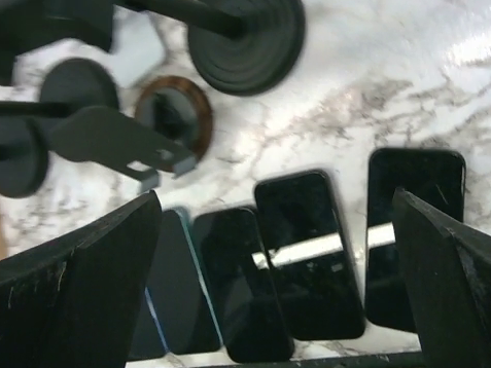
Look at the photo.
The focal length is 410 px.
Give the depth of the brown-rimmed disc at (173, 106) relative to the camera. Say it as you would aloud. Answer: three hundred eighty-one millimetres
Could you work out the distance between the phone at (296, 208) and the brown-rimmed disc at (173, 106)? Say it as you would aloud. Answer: one hundred fifty-one millimetres
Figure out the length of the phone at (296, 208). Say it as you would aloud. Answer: one hundred forty-five millimetres
